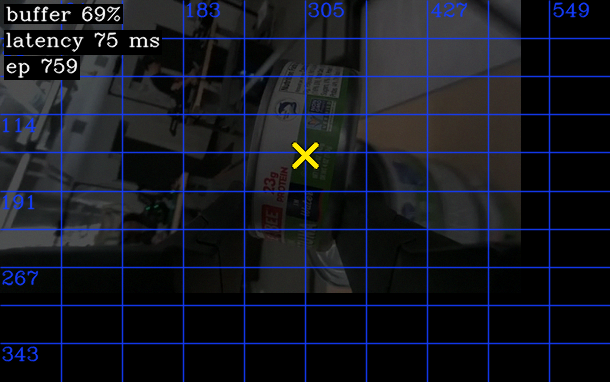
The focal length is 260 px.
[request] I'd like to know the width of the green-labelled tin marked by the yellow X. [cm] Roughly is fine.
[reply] 3
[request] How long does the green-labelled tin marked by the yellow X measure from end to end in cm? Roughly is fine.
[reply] 7
